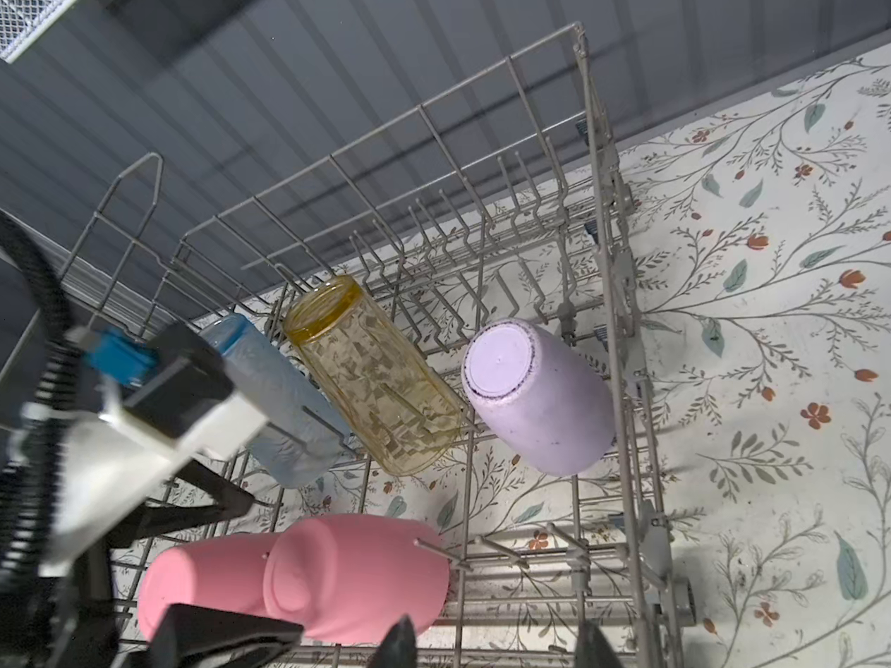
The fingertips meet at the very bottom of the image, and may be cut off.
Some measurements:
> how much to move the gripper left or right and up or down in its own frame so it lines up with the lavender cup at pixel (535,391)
right 1.8 cm, down 3.2 cm
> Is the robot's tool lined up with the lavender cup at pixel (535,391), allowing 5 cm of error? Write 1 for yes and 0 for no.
1
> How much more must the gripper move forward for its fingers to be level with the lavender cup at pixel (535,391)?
around 16.3 cm
